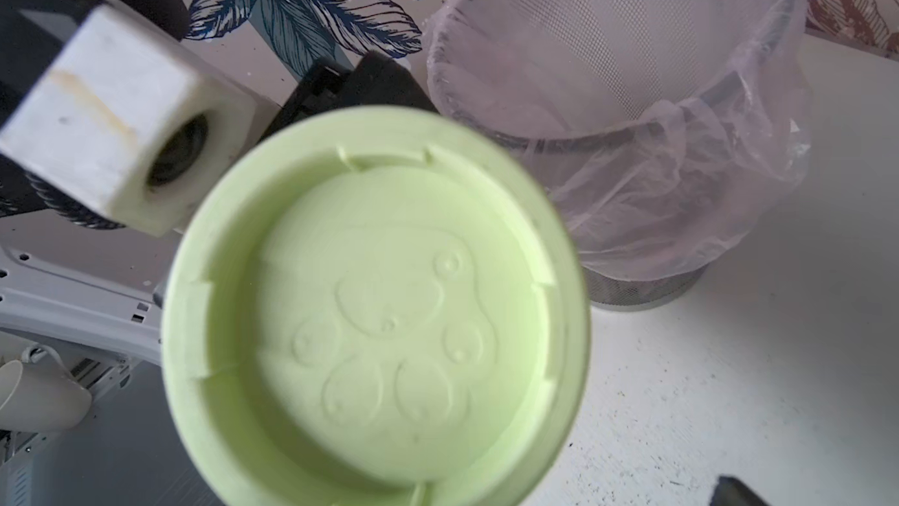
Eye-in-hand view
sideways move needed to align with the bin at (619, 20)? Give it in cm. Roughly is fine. 12 cm to the right.
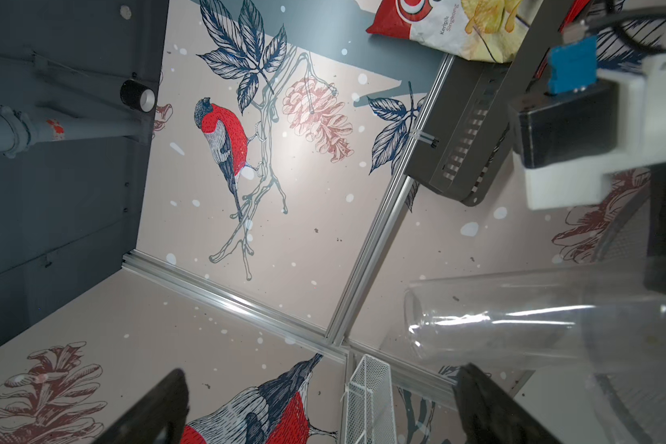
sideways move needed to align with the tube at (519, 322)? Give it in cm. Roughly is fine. 11 cm to the right.
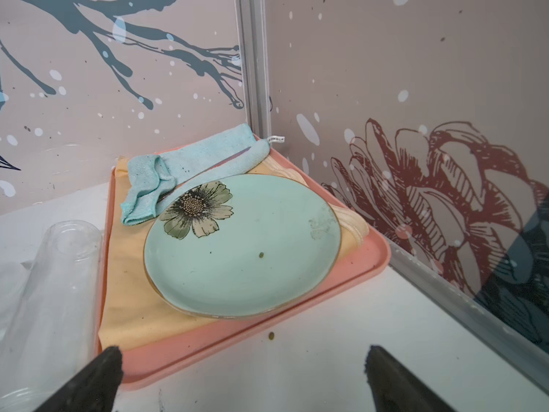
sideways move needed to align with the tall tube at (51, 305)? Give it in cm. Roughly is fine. 19 cm to the left.
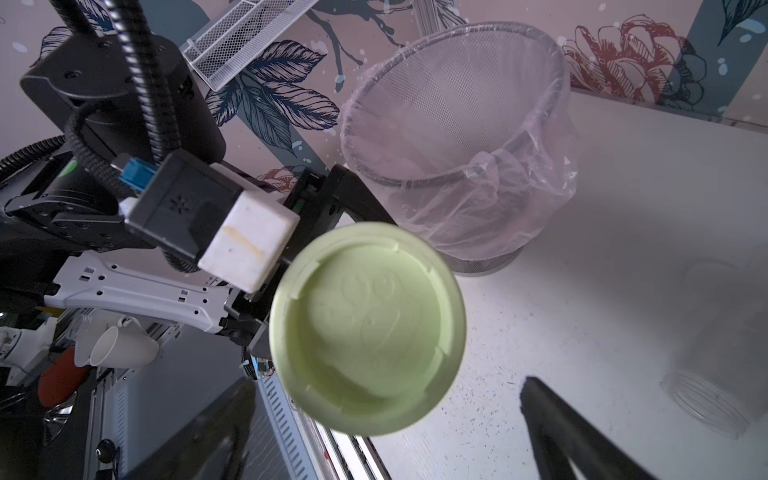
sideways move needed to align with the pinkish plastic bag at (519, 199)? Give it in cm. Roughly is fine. 13 cm to the right.
